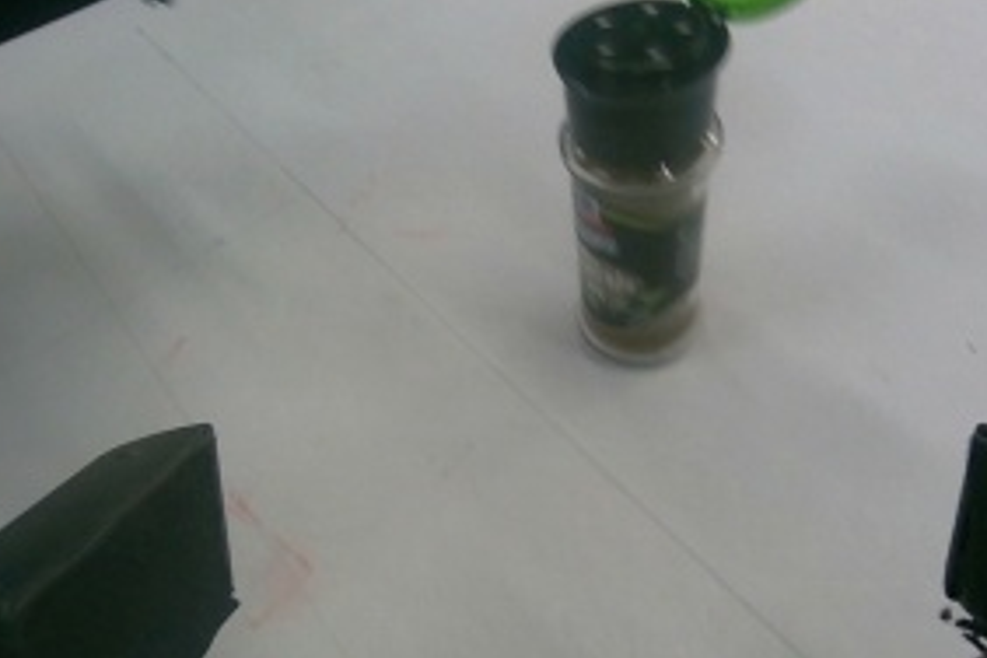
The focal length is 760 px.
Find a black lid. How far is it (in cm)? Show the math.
Pixel: (638, 50)
Endpoints: (565, 84), (712, 84)
Span in the image = 712 - 565 = 147 px
Physical span ≈ 3.3 cm
Distance = focal length × physical span / span in the image = 760 × 3.3 / 147 = 17.1 cm
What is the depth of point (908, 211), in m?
0.278
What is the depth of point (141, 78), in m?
0.392
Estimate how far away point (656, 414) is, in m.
0.243
